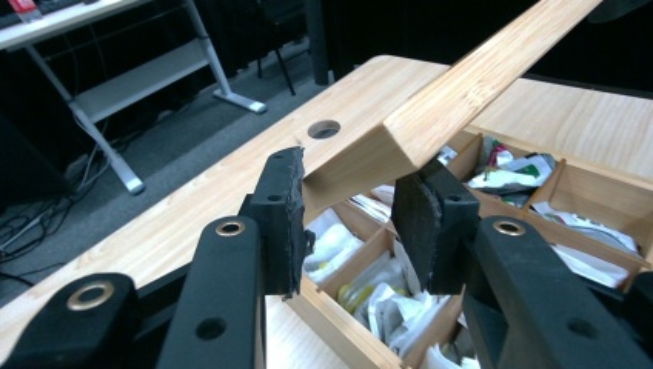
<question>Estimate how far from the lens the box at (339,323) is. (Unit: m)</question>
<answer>0.205</answer>
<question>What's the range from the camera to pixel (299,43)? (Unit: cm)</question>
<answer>256.9</answer>
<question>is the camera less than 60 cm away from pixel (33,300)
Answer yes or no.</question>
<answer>Yes</answer>
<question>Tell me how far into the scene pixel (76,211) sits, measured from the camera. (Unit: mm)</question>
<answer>1575</answer>
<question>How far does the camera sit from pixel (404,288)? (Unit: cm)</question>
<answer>25.2</answer>
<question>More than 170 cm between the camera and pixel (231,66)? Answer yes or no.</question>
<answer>Yes</answer>
